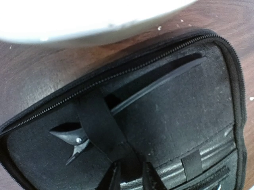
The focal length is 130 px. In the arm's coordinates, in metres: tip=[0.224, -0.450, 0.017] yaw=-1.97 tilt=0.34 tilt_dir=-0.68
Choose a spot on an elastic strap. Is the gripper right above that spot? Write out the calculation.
Elastic strap: pixel (99, 122)
Going straight down, the gripper lands at: (131, 167)
Gap right in the image ~ -0.022 m
Gap up in the image ~ 0.039 m
Image right, in the arm's axes = (cos(yaw), sin(yaw)) = (cos(-1.97), sin(-1.97)) = (-0.389, -0.921)
Image up, in the arm's axes = (-sin(yaw), cos(yaw)) = (0.921, -0.389)
Move = gap right * image right + gap up * image up = -0.022 * (-0.389, -0.921) + 0.039 * (0.921, -0.389) = (0.044, 0.005) m
New position = tip + move = (0.224, -0.450) + (0.044, 0.005) = (0.268, -0.445) m
Distance to move = sqrt(0.044**2 + 0.005**2) = 0.044 m
Lined up (within 0.02 m)? 0.044 >= 0.02, so no
